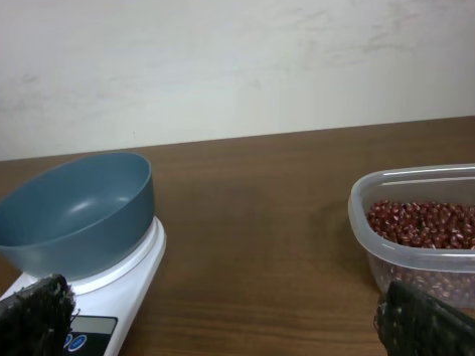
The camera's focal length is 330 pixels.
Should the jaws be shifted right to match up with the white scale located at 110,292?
no

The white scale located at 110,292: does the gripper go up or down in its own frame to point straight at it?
It's down.

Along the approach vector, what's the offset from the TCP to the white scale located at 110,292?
That'd be 163 millimetres.

